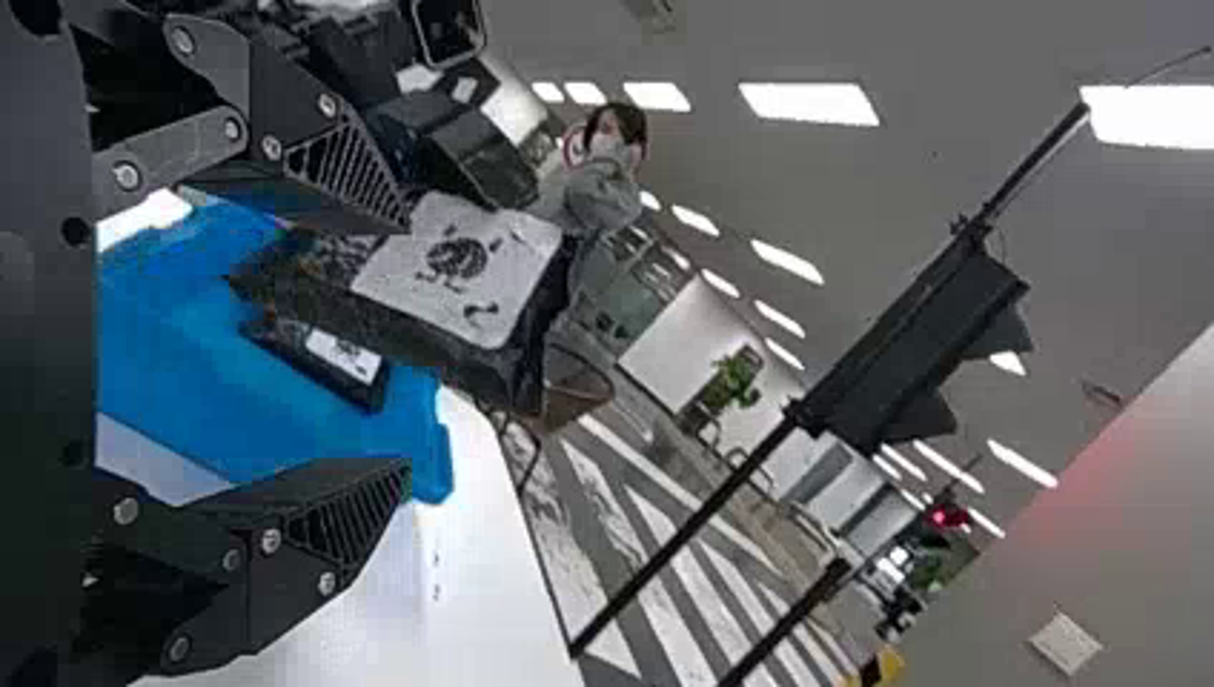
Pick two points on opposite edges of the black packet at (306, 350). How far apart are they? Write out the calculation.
Actual size: about 13.3 cm
Endpoints: (247, 321), (385, 390)
Size in pixels = sqrt((385 - 247)^2 + (390 - 321)^2) = 154 px
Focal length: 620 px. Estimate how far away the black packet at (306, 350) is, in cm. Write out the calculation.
Distance from the camera = focal length * actual size / size in pixels = 620 * 13.3 / 154 = 53.5 cm
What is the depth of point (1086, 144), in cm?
248.5
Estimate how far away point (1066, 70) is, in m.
2.398
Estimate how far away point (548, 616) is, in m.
0.550
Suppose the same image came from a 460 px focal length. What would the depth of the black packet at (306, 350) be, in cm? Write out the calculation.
Distance from the camera = focal length * actual size / size in pixels = 460 * 13.3 / 154 = 39.7 cm
